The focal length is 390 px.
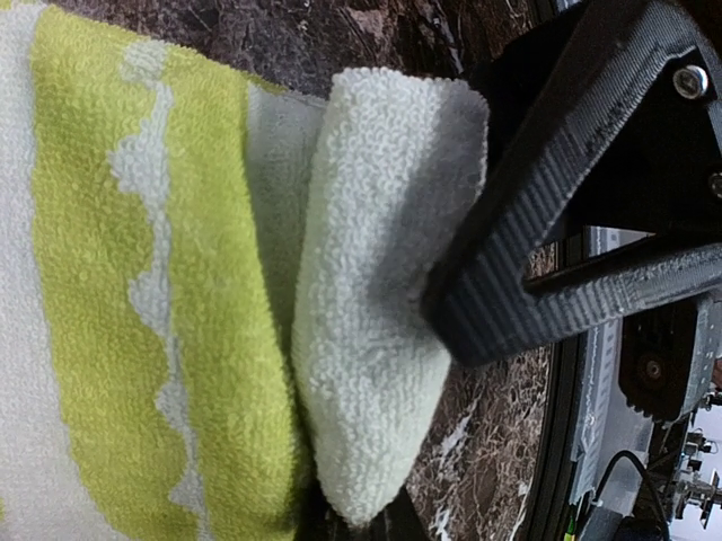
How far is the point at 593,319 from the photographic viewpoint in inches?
2.18

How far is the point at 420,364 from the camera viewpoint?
62 mm

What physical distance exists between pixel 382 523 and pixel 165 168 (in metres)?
0.08

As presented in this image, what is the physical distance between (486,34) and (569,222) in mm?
101

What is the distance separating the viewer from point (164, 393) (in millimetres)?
63

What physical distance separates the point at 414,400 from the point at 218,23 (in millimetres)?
99

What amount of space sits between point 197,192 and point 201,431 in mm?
43

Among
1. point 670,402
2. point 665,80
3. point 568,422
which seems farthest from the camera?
point 568,422

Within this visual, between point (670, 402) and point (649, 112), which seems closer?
point (649, 112)

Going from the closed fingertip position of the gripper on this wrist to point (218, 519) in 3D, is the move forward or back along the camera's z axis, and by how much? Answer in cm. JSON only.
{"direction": "back", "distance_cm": 2.6}

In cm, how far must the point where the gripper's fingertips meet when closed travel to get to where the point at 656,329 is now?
10.4

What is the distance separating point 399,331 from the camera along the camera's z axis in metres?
0.06

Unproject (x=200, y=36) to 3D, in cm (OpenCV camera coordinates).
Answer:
(-3.8, -5.8, 7.9)

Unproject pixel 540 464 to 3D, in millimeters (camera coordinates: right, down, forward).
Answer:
(114, 116, 194)

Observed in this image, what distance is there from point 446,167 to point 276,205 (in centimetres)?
3.1

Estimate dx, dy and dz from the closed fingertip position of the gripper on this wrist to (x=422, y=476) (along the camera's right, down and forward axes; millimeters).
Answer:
(24, 23, 38)

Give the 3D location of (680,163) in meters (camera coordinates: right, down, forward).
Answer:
(0.062, -0.020, 0.052)

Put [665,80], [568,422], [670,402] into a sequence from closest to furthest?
1. [665,80]
2. [670,402]
3. [568,422]

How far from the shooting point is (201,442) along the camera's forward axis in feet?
0.21

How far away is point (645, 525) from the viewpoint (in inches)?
16.44

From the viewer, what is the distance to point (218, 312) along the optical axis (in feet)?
0.21

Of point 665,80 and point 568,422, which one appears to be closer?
point 665,80

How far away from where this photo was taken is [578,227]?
11.9 centimetres

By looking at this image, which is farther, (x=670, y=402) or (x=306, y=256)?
(x=670, y=402)

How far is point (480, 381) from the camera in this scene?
0.15 metres

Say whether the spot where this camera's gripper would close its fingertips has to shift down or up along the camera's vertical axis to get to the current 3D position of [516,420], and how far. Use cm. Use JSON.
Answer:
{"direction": "down", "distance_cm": 1.9}
